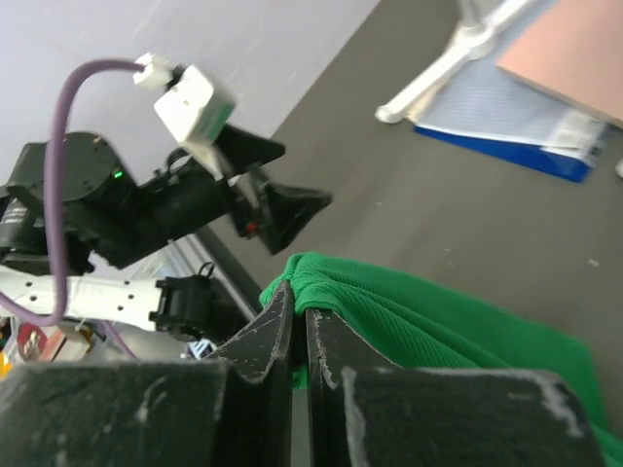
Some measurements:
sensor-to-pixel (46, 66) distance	58.3 cm
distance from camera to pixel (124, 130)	69.5 cm
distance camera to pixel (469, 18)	54.6 cm
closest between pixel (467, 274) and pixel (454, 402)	pixel (454, 402)
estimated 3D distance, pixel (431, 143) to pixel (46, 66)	60.4 cm
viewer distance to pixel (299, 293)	12.7 cm
